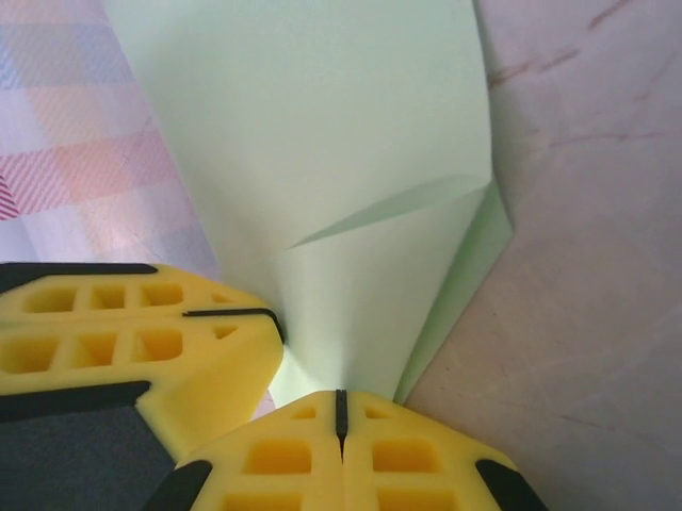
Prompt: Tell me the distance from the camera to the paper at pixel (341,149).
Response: approximately 75 mm

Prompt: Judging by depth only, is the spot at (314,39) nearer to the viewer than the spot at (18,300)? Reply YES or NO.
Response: YES

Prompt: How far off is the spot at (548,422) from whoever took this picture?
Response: approximately 63 mm

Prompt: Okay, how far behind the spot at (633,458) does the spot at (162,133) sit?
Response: approximately 74 mm

